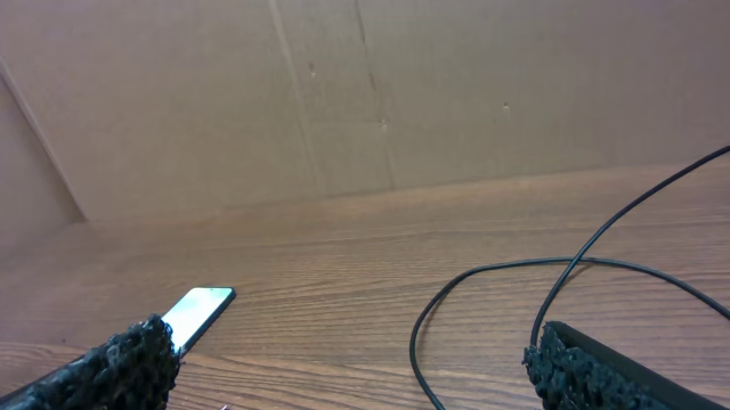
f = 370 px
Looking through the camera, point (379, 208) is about 0.60m away.
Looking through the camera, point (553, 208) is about 0.47m away.
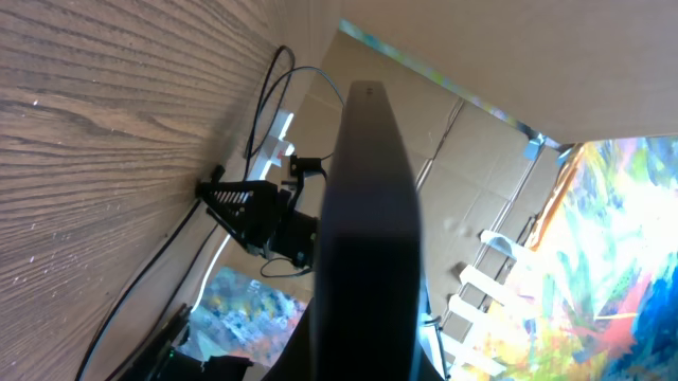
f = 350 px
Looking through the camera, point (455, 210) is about 1.13m away.
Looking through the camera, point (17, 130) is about 0.13m away.
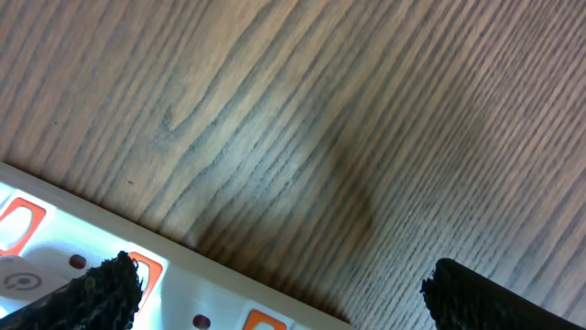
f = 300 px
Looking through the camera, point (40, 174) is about 0.14m away.
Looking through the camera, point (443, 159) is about 0.13m away.
